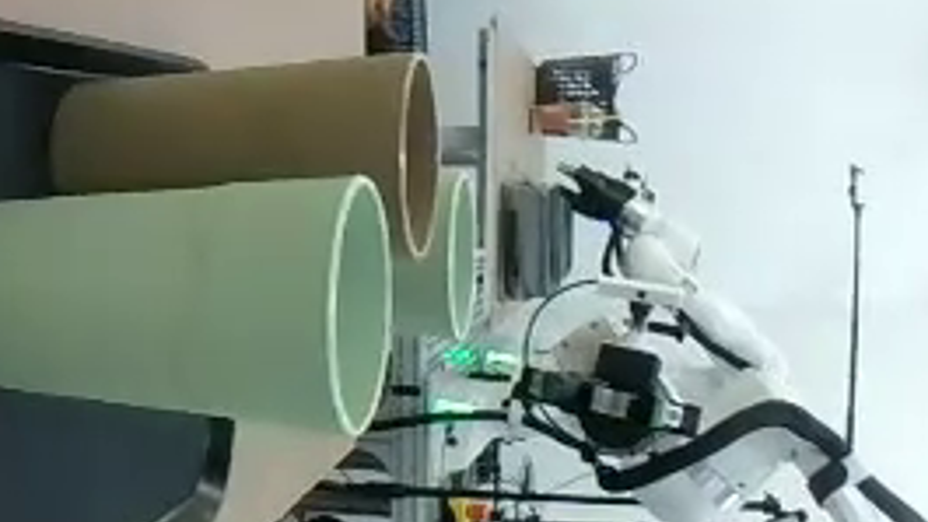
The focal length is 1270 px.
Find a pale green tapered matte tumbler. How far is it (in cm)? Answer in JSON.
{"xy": [215, 303], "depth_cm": 37.6}
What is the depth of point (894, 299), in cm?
327.3
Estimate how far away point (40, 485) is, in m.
0.542
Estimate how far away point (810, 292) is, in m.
3.257
